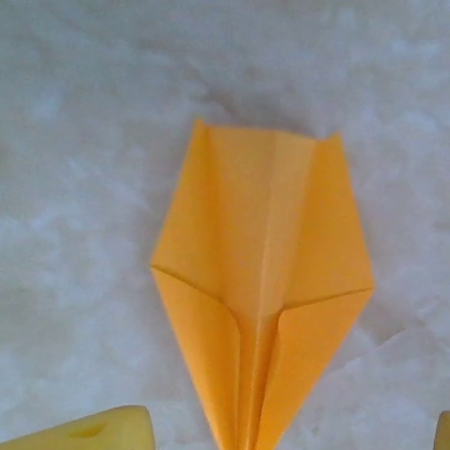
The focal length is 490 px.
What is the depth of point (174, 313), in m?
0.247
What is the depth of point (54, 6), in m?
0.293
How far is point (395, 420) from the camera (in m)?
0.283
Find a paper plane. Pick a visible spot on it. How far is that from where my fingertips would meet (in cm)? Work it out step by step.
Where the fingertips would meet: at (294, 433), depth ≈ 9.4 cm
Paper plane: at (261, 281), depth ≈ 24.9 cm
Forward = object depth - fingertip depth = 24.9 - 9.4 = 15.5 cm
Right of the fingertips ≈ -1.5 cm
Down from the fingertips ≈ -2.0 cm
Total distance = sqrt(forward^2 + right^2 + down^2) = sqrt(15.5^2 + (-1.5)^2 + (-2.0)^2) = 15.7 cm
